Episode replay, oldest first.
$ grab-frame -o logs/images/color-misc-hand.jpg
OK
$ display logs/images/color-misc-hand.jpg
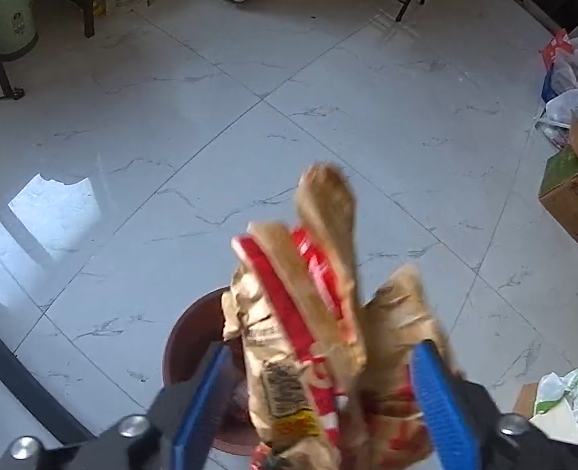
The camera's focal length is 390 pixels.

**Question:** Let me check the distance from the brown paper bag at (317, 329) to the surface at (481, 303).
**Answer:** 1043 millimeters.

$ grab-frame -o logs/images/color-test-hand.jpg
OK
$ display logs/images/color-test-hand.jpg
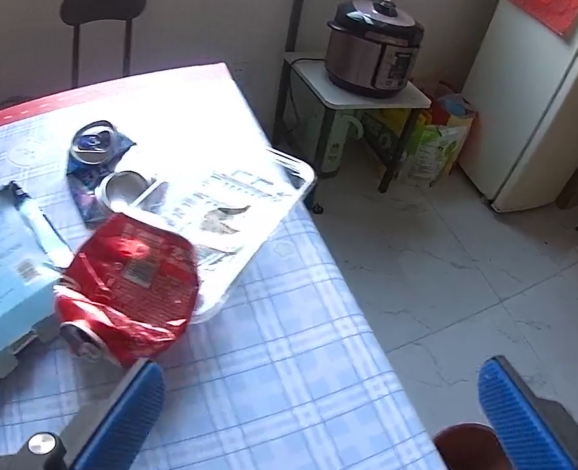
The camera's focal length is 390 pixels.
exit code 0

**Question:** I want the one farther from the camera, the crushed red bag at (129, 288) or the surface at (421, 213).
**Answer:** The surface at (421, 213).

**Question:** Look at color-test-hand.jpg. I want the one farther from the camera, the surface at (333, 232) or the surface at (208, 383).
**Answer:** The surface at (333, 232).

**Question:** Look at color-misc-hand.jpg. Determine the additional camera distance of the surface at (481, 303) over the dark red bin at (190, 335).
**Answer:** 417 millimeters.

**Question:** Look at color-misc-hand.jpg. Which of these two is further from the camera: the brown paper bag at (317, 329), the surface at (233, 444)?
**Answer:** The surface at (233, 444).

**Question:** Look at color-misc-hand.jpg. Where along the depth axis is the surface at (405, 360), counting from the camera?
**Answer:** 136 millimeters.

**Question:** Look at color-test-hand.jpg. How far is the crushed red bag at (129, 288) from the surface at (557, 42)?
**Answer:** 1460 millimeters.

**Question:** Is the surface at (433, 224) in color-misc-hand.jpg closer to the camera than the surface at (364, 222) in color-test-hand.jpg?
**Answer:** Yes.

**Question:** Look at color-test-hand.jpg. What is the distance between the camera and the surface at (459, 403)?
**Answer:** 960 millimeters.

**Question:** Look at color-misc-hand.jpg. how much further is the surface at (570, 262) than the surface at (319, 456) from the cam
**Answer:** 1060 millimeters.

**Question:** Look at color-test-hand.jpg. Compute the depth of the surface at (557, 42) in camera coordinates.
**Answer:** 1003 millimeters.

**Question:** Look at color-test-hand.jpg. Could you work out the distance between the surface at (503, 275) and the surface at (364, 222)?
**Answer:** 567 millimeters.

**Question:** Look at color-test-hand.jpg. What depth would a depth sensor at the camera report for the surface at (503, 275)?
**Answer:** 1295 millimeters.

